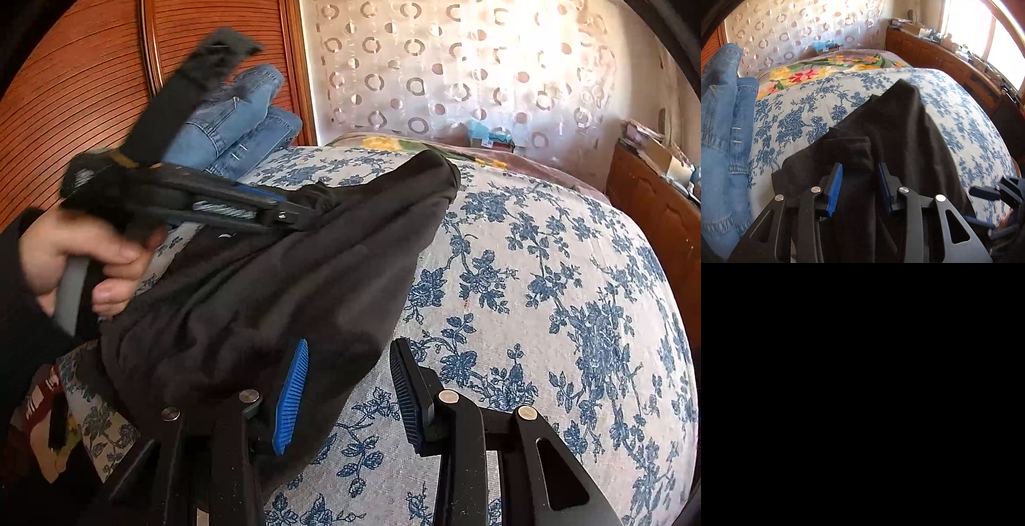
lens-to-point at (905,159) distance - 12cm
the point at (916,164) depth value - 12cm
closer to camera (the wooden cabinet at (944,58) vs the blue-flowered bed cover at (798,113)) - The blue-flowered bed cover
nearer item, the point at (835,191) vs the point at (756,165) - The point at (835,191)
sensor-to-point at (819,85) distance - 22cm
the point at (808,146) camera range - 14cm
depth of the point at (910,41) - 121cm
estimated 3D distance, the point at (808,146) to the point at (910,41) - 181cm
